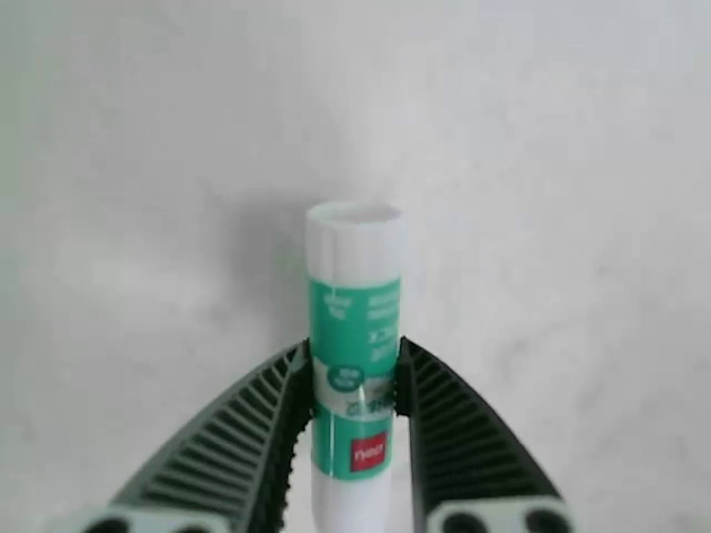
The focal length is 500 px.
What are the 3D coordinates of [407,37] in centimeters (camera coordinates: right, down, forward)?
(1.2, -5.5, 11.9)

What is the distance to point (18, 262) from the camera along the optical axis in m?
0.138

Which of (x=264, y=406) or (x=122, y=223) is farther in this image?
(x=122, y=223)

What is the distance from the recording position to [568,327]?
0.148 m

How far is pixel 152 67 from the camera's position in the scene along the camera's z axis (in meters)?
0.121

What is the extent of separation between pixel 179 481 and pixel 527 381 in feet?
0.356

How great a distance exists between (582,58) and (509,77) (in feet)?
0.059

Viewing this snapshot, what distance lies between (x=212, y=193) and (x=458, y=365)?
87 millimetres

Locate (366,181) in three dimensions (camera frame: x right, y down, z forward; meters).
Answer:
(0.003, -0.023, 0.132)

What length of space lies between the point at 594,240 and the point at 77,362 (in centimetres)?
15.3

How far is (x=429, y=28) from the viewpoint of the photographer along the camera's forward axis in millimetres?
119

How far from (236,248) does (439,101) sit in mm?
66

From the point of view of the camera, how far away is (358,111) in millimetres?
125

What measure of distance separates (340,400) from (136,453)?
0.279 feet

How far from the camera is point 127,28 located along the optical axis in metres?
0.118

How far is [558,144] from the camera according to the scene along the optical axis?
129mm

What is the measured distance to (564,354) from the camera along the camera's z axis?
0.498ft

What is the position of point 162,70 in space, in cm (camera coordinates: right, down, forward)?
(-4.6, -4.8, 12.1)

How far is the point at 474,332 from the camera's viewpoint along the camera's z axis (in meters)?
0.149

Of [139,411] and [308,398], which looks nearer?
[308,398]
